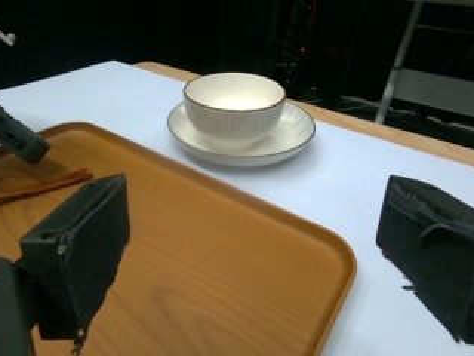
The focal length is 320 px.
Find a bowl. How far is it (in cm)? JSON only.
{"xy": [234, 101], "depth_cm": 40.6}
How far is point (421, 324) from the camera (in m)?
0.215
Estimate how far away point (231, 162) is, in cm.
34.1
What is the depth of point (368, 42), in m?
1.768
